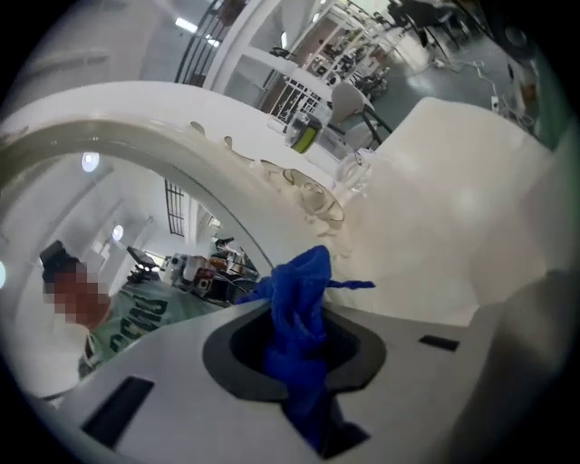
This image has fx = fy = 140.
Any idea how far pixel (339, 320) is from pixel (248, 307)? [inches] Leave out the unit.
2
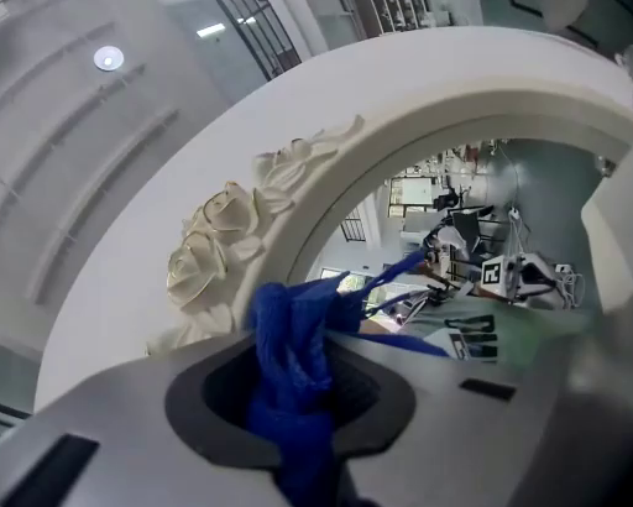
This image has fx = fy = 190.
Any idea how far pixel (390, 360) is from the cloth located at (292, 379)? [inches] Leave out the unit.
2
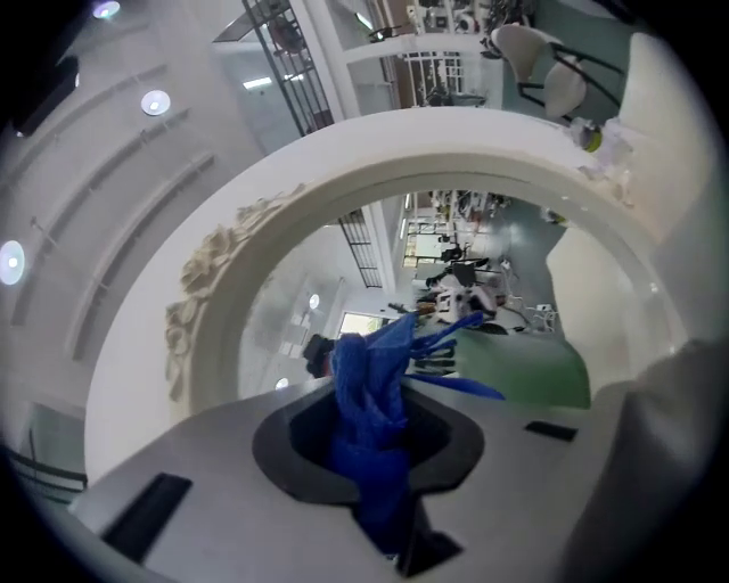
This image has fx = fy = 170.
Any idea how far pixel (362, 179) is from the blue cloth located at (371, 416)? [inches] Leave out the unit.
11
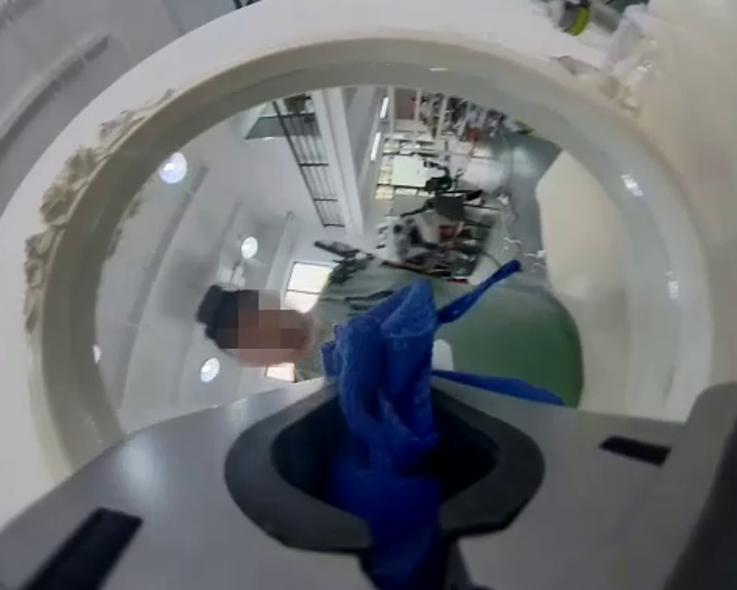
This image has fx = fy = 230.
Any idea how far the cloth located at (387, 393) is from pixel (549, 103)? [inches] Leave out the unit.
12
